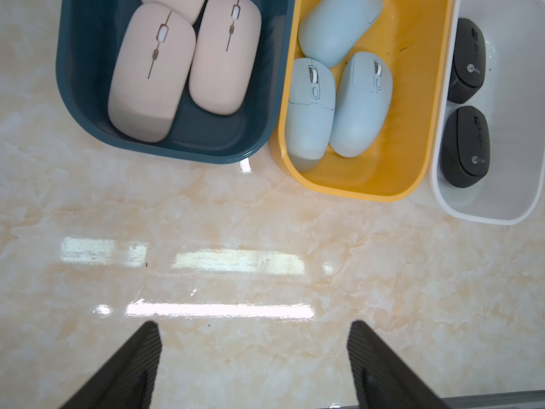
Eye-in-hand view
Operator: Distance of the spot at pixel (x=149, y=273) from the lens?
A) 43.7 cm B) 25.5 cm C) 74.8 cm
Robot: B
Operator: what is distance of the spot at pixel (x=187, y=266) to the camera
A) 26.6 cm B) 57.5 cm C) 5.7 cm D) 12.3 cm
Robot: A
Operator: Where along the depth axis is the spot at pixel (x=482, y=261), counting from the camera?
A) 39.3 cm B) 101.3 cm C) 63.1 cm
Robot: A
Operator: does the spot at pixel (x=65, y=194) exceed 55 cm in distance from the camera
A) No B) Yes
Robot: A
